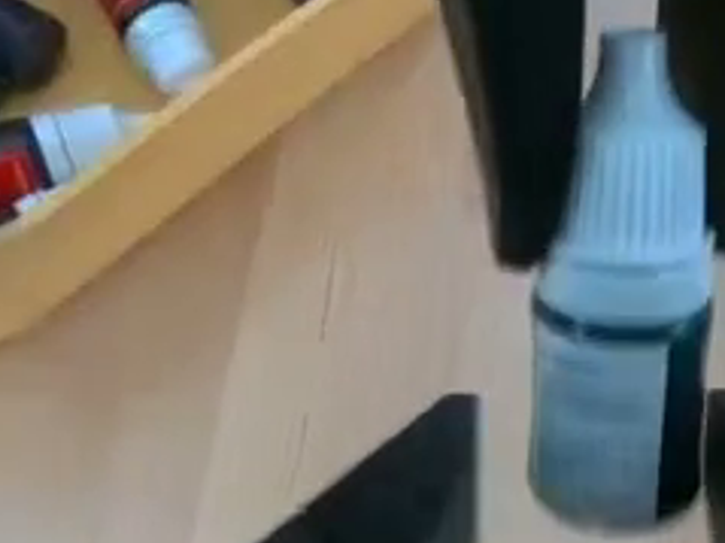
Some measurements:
Tell me which of the spot at column 568, row 489 and the spot at column 371, row 274 is more distant from the lens. Reply in plain English.
Of the spot at column 568, row 489 and the spot at column 371, row 274, the one sitting further away is the spot at column 371, row 274.
distance the spot at column 98, row 450 and the spot at column 492, row 383
Reply in plain English.
The straight-line distance between the spot at column 98, row 450 and the spot at column 492, row 383 is 0.083 m.
Say the depth of the spot at column 492, row 383. Reply in plain English.
The spot at column 492, row 383 sits 0.215 m from the camera.
Compute the depth of the spot at column 98, row 450 in camera coordinates. Reply in plain English.
Seen from the camera, the spot at column 98, row 450 lies at a depth of 0.205 m.
So how far away from us is the spot at column 344, row 283 in this picture? Reply in plain English.
The depth of the spot at column 344, row 283 is 0.225 m.
What's the camera's distance to the spot at column 514, row 368? Reply in plain English.
The z-distance from the camera to the spot at column 514, row 368 is 0.217 m.
